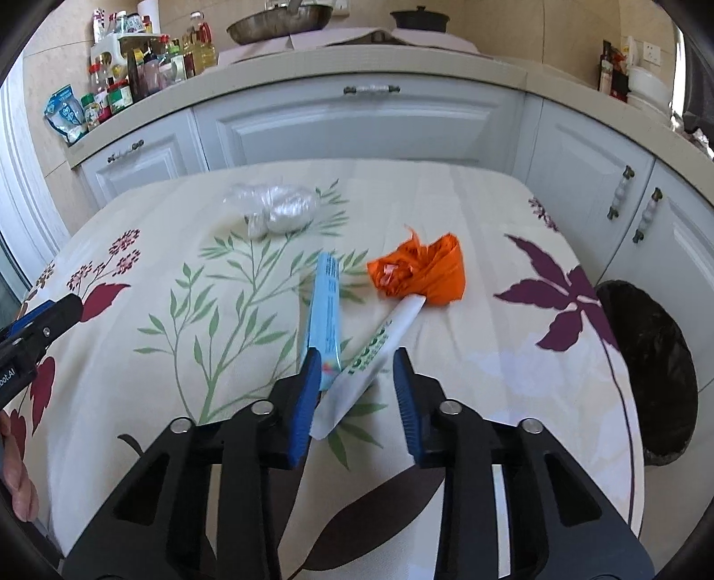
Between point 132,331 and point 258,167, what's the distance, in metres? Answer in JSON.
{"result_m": 0.294}

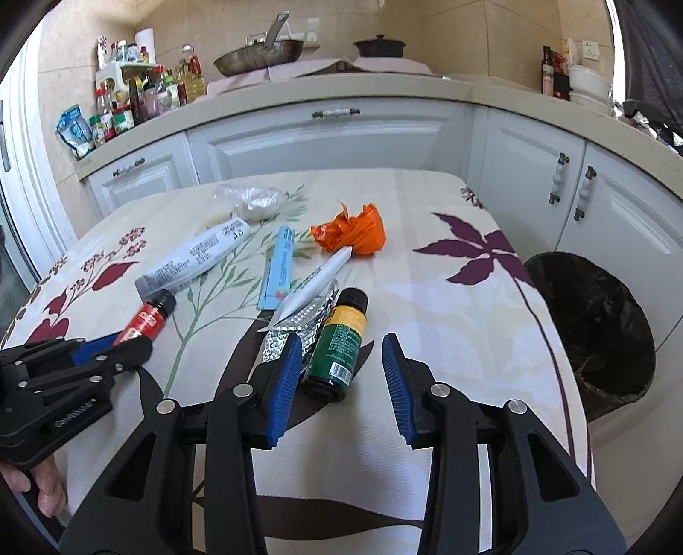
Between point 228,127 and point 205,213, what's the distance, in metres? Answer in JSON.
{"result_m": 0.366}

